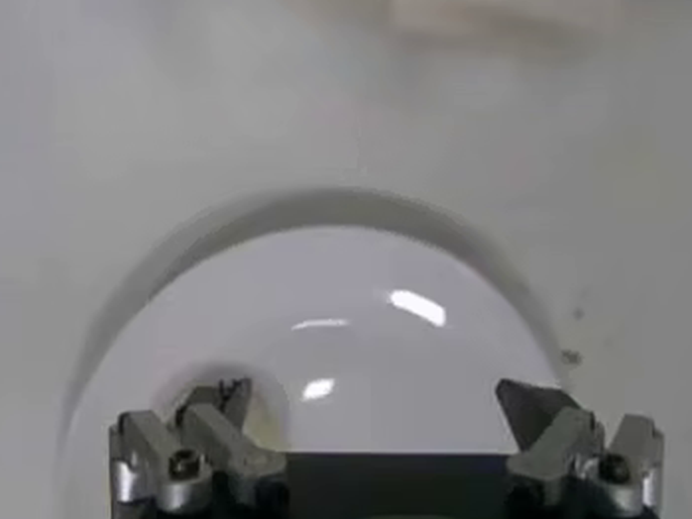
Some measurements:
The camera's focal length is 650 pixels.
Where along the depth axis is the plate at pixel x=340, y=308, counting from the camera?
Around 40.3 centimeters.
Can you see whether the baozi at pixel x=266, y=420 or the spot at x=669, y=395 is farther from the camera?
The spot at x=669, y=395 lies farther out.
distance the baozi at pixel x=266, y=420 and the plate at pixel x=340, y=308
I'd say 8.3 centimeters.
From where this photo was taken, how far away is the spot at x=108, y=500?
Depth: 37.7 centimeters.
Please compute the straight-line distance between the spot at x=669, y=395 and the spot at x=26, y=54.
Straight line: 47.9 centimeters.
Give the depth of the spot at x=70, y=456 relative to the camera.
Looks like 36.7 centimeters.
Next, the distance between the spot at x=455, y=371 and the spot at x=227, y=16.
26.6 centimeters or so.
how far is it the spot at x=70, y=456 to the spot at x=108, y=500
roughly 3.5 centimeters
